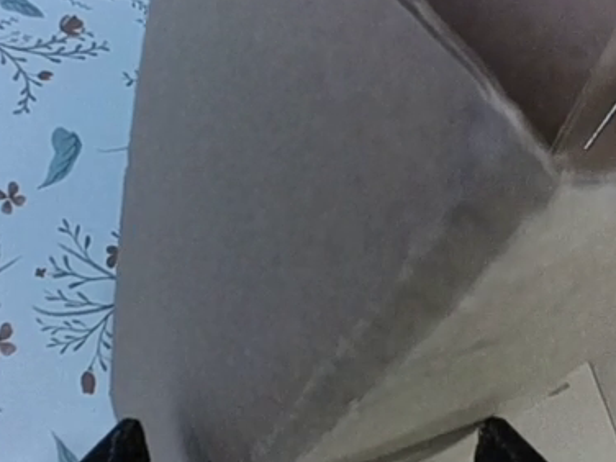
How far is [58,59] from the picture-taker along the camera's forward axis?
0.219m

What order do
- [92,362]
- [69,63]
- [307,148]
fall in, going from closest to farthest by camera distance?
[307,148], [92,362], [69,63]

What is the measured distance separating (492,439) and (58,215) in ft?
0.569

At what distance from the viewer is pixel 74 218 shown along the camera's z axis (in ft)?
0.667

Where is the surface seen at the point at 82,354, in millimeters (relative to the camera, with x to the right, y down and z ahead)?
(-81, 46, 189)

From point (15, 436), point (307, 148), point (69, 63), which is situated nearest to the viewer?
point (307, 148)

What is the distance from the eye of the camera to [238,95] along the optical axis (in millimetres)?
67

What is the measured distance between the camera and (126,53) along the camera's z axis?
0.236m

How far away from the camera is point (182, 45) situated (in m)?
0.077

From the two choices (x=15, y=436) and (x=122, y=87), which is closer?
(x=15, y=436)

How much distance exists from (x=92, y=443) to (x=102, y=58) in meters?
0.161

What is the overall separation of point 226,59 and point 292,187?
20mm

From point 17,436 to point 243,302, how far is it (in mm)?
146

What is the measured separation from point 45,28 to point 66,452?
0.581ft

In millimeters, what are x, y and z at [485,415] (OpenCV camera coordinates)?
(34, 36, 101)

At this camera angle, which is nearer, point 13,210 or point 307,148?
point 307,148

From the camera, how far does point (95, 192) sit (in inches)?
8.29

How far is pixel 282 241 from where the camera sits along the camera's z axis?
64 mm

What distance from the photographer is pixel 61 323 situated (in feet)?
0.620

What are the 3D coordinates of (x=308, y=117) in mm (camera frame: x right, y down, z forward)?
(0, -12, 56)

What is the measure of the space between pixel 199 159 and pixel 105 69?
6.97 inches

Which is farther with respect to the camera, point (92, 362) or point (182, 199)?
point (92, 362)

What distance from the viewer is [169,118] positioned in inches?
3.40
